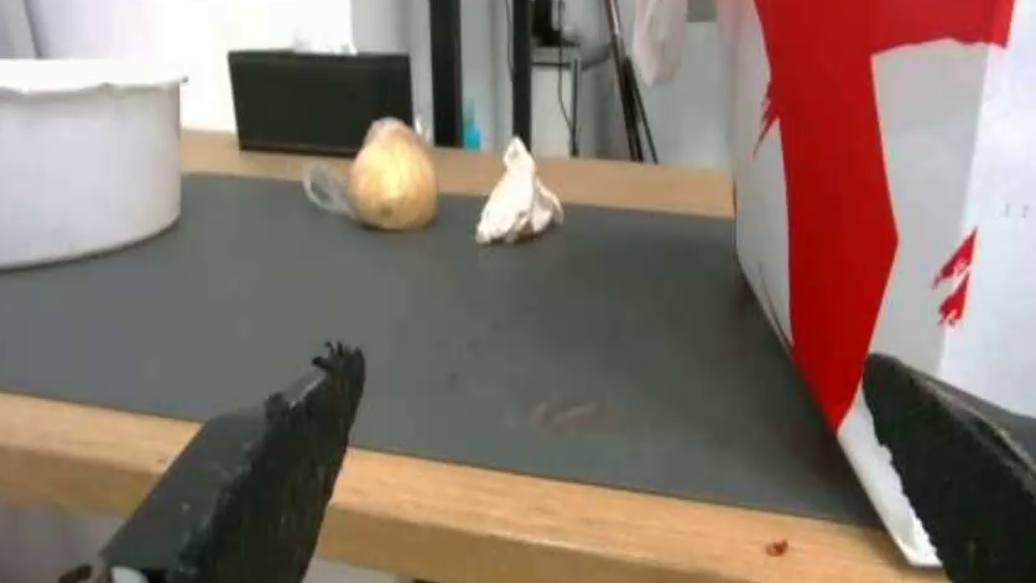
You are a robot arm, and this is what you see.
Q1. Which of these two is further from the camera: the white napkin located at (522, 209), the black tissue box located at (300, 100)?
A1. the black tissue box

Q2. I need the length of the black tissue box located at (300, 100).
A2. about 22.7cm

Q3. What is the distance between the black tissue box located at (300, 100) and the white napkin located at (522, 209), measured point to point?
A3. about 44.9cm

